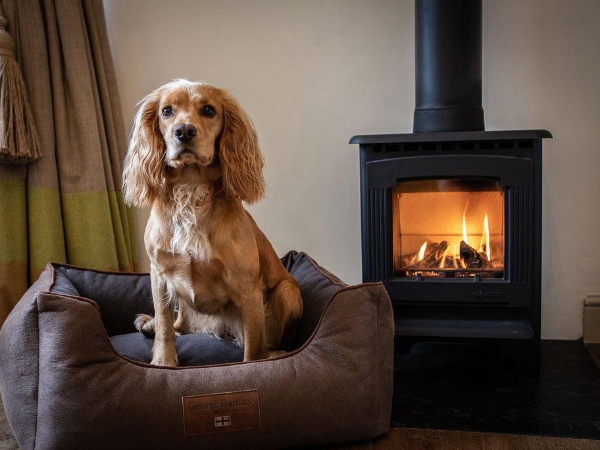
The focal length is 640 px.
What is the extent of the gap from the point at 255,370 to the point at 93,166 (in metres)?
1.30

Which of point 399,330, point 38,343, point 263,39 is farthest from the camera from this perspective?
point 263,39

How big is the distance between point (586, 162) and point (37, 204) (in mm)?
2160

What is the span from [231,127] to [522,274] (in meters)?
1.13

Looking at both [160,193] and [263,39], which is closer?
[160,193]

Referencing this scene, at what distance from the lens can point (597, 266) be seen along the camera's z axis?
2.61 m

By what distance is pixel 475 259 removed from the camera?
232 cm

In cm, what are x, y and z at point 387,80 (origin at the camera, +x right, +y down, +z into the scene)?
(36, -60, 266)

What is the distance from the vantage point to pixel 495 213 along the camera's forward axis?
90.0 inches

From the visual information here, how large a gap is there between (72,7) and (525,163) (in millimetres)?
1831

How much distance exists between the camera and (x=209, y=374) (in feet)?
5.34

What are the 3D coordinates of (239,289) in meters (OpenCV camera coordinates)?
(-0.17, 0.19, 1.82)

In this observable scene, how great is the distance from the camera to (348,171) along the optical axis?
2.73 m

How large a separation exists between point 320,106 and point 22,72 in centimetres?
120

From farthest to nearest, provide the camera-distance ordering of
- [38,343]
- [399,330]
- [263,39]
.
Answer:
[263,39]
[399,330]
[38,343]

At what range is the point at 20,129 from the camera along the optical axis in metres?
2.34

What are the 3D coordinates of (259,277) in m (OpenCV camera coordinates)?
(-0.13, 0.17, 2.00)

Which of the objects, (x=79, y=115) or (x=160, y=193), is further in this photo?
(x=79, y=115)

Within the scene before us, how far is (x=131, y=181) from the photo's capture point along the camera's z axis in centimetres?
184

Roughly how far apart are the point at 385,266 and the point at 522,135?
0.64 meters

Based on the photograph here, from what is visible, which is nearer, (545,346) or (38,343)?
(38,343)

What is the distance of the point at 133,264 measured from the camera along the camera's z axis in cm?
280

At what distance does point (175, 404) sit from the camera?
5.16 ft
